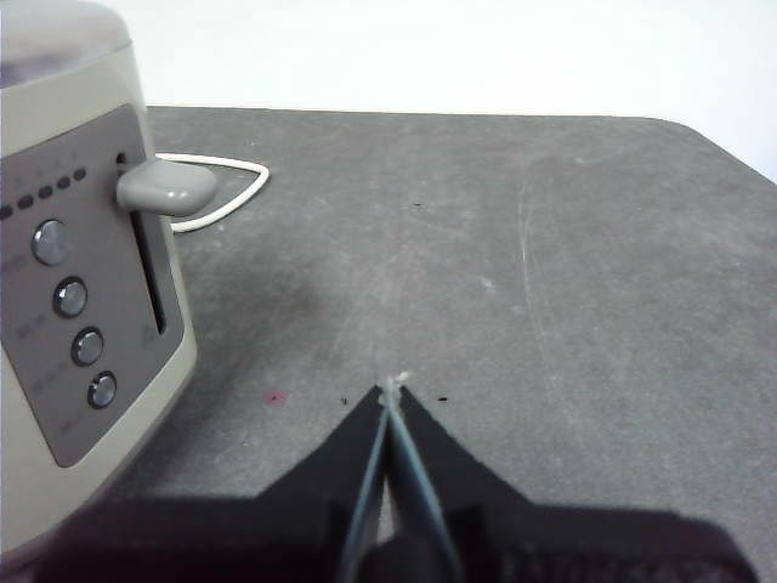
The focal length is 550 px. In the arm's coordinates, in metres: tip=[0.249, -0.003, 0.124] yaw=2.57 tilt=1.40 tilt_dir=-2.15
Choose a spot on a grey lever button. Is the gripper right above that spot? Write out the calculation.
Grey lever button: pixel (160, 187)
Where the gripper would land: below the picture
Error right in the picture ≈ -0.084 m
Error up in the picture ≈ 0.080 m
Picture right, in the arm's axes = (cos(yaw), sin(yaw)) = (cos(2.57), sin(2.57)) = (-0.841, 0.541)
Picture up, in the arm's axes = (-sin(yaw), cos(yaw)) = (-0.541, -0.841)
Move = error right × picture right + error up × picture up = -0.084 × (-0.841, 0.541) + 0.080 × (-0.541, -0.841) = (0.027, -0.113) m
Goal = tip + move = (0.249, -0.003) + (0.027, -0.113) = (0.276, -0.116) m
Distance to move = √(0.027² + (-0.113)²) = 0.116 m
Lined up (within 0.02 m)? 0.116 ≥ 0.02, so no
